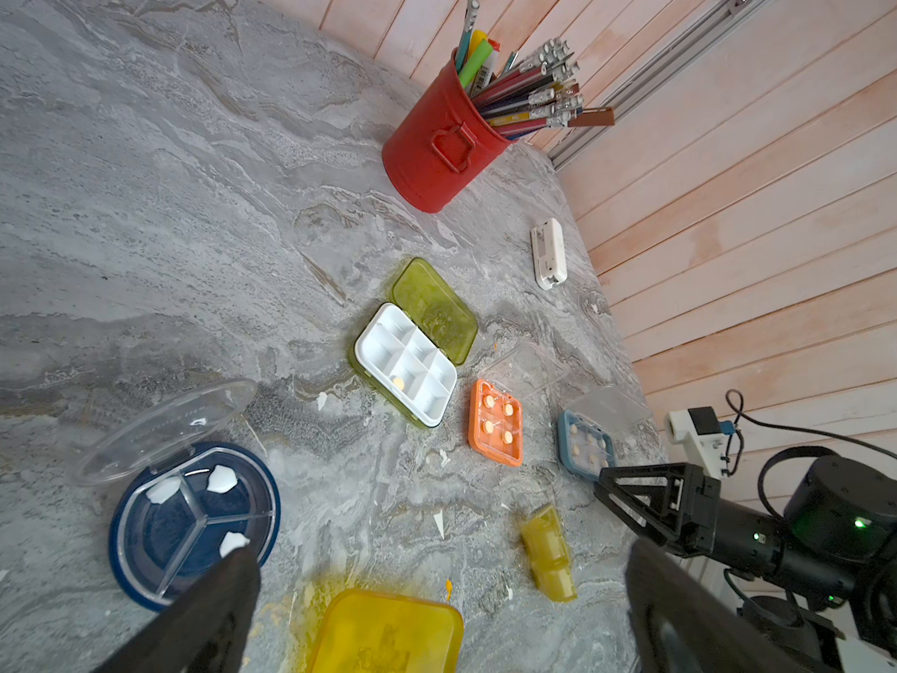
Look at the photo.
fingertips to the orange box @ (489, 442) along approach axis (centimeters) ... 21
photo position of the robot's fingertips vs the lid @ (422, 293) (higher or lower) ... lower
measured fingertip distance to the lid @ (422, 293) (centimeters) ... 29
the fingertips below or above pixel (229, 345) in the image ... below
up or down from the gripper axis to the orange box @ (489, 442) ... down
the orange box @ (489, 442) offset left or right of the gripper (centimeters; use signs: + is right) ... 5
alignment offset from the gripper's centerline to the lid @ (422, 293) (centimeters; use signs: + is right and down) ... -2, 4
